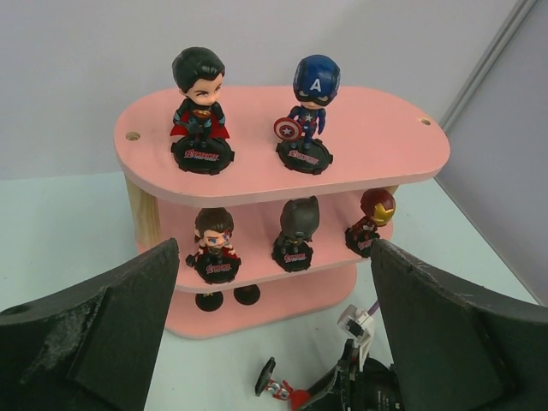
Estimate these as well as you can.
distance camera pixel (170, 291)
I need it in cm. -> about 14.0 centimetres
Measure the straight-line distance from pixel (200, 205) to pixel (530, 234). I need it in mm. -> about 864 millimetres
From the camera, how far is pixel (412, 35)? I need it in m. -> about 0.736 metres
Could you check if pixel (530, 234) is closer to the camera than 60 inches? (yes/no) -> yes
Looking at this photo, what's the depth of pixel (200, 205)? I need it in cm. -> about 29.5 centimetres
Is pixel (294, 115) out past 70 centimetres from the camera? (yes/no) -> no
